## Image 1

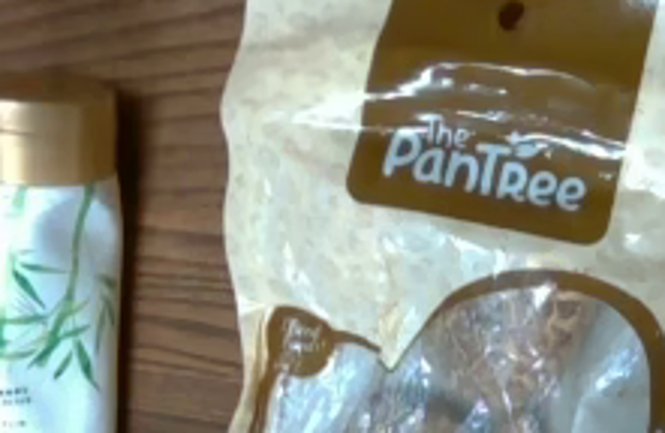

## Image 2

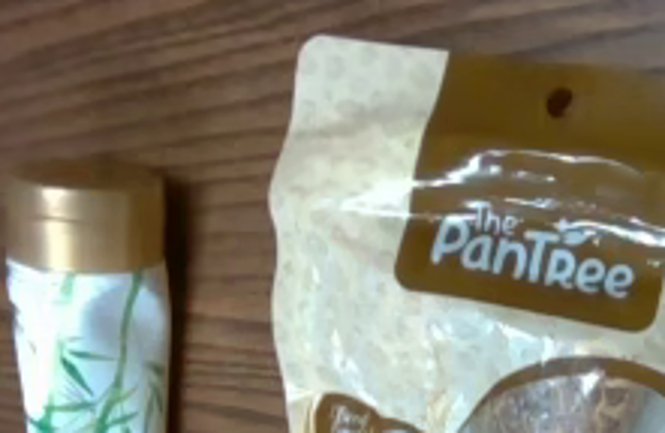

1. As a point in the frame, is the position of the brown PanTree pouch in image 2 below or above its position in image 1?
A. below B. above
A. below
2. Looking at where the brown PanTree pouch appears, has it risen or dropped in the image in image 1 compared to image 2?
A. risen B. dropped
A. risen
